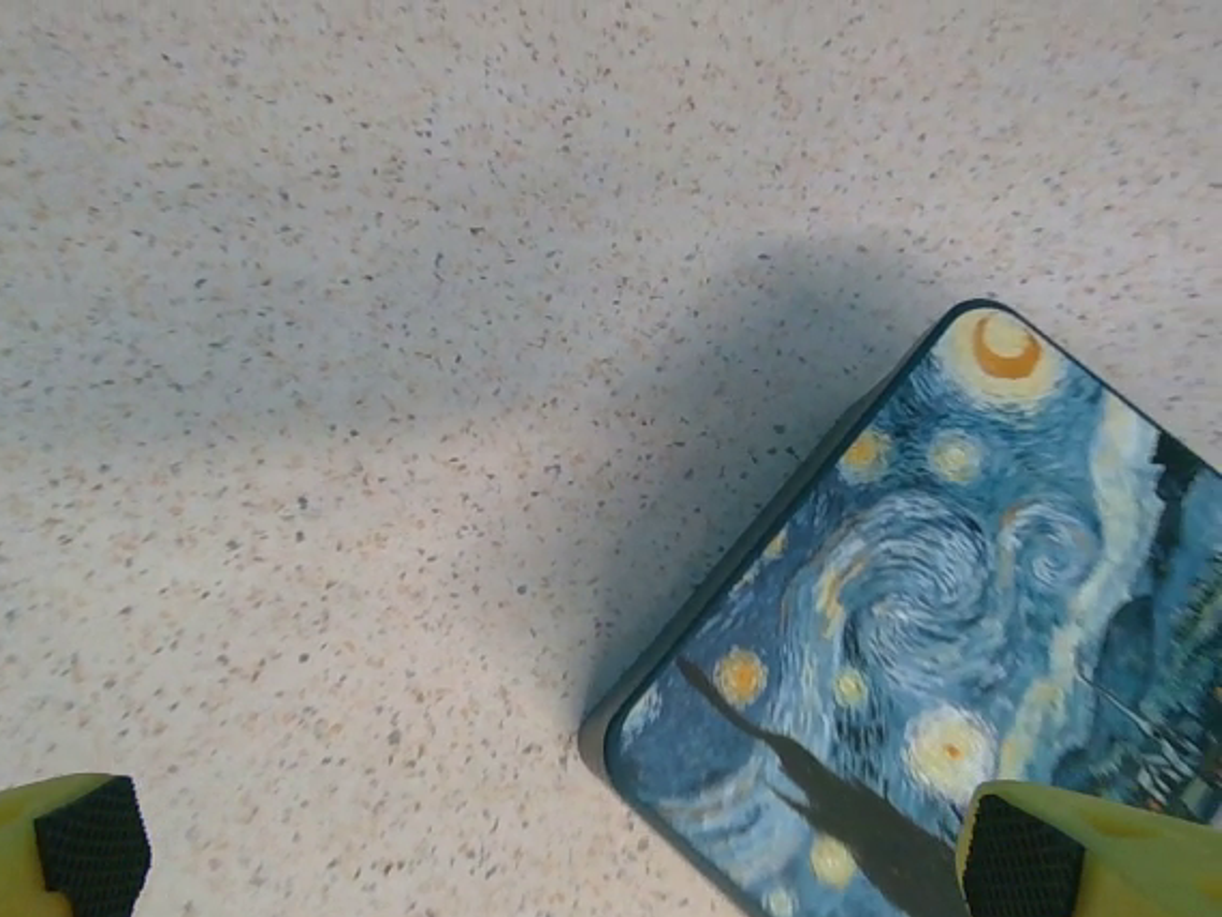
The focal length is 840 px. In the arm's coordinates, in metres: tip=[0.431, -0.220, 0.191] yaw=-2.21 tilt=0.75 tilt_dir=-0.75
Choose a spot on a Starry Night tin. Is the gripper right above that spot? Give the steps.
Starry Night tin: pixel (976, 595)
Where the gripper would land: (490, 771)
Error right in the image ≈ 0.121 m
Error up in the image ≈ 0.045 m
Image right, in the arm's axes = (cos(yaw), sin(yaw)) = (cos(-2.21), sin(-2.21)) = (-0.597, -0.803)
Image up, in the arm's axes = (-sin(yaw), cos(yaw)) = (0.803, -0.597)
Move = error right × image right + error up × image up = 0.121 × (-0.597, -0.803) + 0.045 × (0.803, -0.597) = (-0.036, -0.124) m
Target = tip + move = (0.431, -0.220) + (-0.036, -0.124) = (0.395, -0.344) m
Length of the move = √((-0.036)² + (-0.124)²) = 0.129 m
Lined up (within 0.02 m)? 0.129 ≥ 0.02, so no
